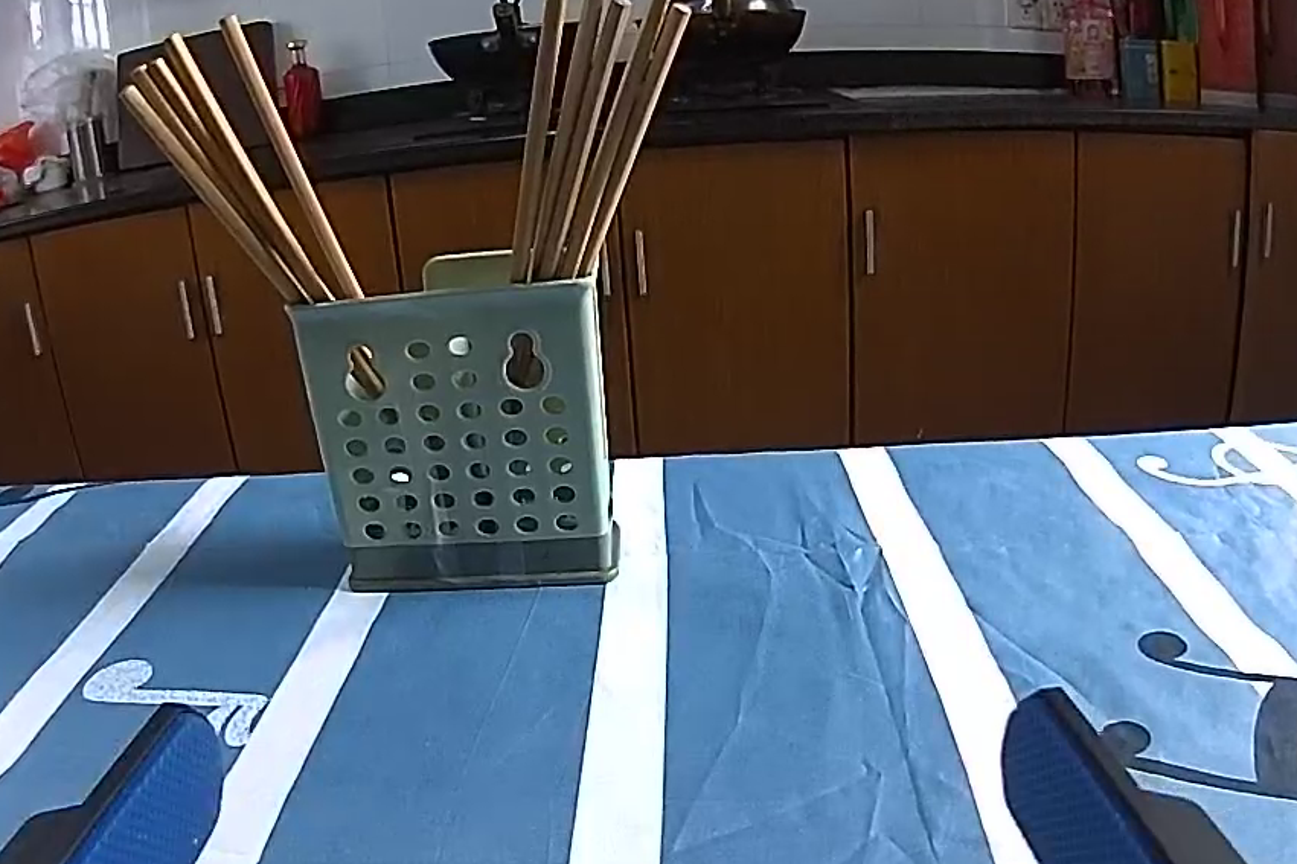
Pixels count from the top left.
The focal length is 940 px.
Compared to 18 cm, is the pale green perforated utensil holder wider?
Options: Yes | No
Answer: No
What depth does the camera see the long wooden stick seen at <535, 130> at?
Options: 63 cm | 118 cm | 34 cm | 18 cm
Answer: 34 cm
